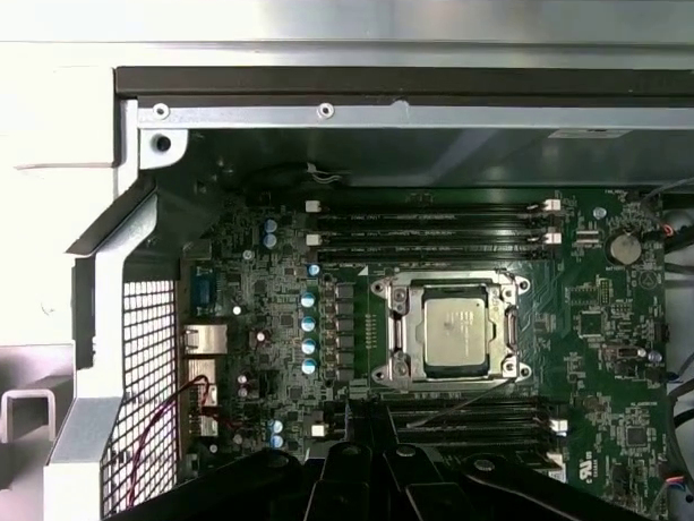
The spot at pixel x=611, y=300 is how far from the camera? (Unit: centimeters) 29.3
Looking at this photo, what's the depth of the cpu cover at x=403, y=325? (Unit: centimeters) 27.9
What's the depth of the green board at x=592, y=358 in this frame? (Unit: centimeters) 29.2
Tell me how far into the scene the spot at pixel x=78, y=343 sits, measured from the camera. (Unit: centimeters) 14.6
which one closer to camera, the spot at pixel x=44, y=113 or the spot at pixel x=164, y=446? spot at pixel x=44, y=113
